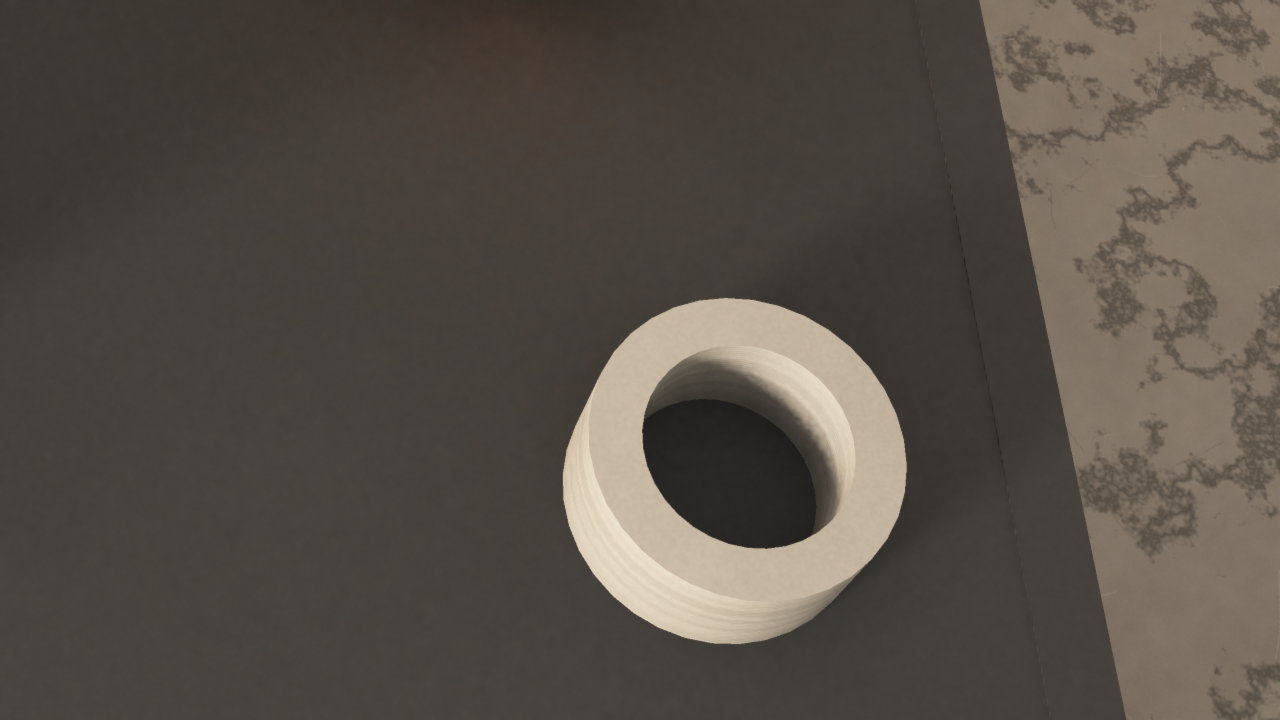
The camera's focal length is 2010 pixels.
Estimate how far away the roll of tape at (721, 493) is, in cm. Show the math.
True size ≈ 5.1 cm
Edge pixels: (648, 620), (820, 325)
Size in pixels = √((820 - 648)² + (620 - 325)²) = 341 px
Distance = focal length · true size / size in pixels = 2010 · 5.1 / 341 = 30.1 cm
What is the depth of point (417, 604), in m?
0.288
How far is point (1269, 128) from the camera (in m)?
0.912
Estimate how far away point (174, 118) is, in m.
0.314
